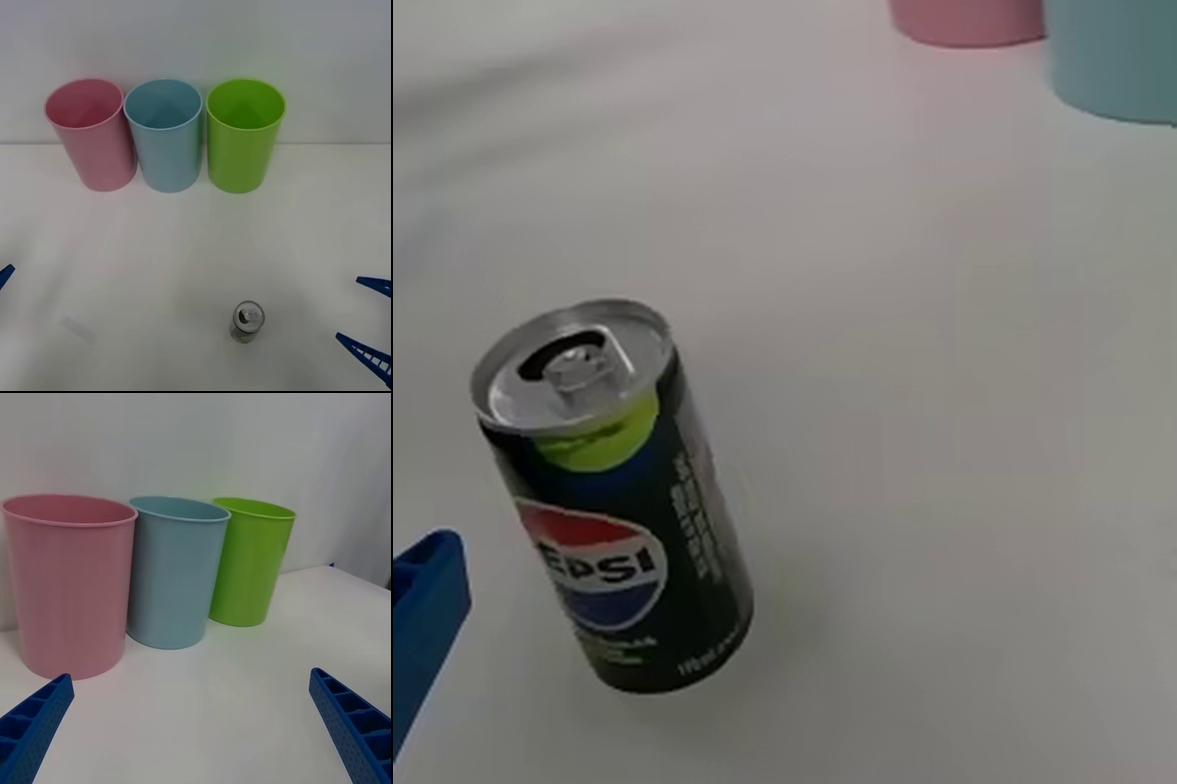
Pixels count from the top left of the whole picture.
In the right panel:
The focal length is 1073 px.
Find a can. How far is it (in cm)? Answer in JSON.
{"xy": [622, 500], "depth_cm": 26.3}
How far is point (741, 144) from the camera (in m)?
0.597
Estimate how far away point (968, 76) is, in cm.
63.1
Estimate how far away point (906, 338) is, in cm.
42.5
